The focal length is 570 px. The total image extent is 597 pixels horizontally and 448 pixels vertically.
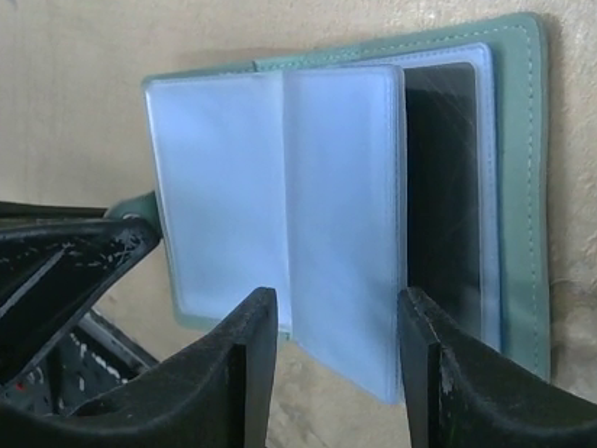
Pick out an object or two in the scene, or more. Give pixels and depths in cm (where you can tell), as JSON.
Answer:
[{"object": "dark card", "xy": [442, 189], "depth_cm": 15.5}, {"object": "clear sleeve leaf", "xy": [339, 218]}]

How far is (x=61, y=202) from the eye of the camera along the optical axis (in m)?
0.36

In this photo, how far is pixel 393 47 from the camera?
162 mm

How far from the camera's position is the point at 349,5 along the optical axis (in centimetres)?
17.5

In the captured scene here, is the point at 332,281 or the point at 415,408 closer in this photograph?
the point at 415,408

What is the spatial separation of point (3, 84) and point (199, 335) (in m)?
0.23

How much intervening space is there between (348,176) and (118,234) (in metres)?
0.11

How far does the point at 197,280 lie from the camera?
22.7 centimetres

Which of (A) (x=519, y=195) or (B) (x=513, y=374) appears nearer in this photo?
(B) (x=513, y=374)

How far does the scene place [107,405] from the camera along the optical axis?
0.07 metres

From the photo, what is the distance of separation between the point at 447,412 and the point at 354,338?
90mm

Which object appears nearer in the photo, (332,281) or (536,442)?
(536,442)

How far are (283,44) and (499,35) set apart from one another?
3.25 inches

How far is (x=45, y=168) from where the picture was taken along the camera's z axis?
368 millimetres

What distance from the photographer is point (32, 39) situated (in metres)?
0.34

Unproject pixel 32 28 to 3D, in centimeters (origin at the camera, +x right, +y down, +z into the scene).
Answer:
(-15.1, -11.1, 33.5)

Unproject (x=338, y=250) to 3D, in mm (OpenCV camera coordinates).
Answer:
(12, 8, 169)

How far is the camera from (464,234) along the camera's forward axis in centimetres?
15.4
